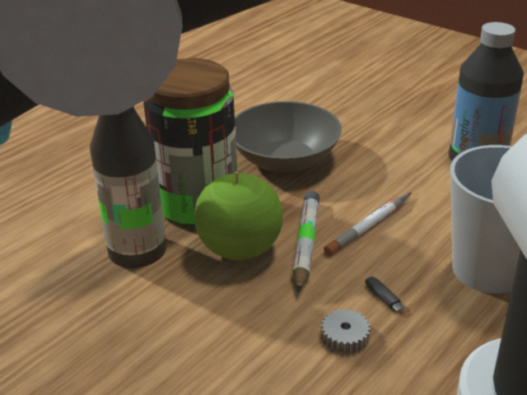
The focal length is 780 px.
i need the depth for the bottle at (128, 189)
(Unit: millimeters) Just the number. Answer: 632
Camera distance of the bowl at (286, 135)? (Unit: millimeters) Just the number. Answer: 844
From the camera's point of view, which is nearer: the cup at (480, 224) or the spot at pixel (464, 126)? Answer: cup at (480, 224)
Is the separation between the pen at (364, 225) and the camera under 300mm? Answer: Nope.
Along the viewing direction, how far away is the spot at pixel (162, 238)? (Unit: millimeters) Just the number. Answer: 684
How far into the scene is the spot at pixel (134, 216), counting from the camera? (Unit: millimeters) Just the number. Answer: 647
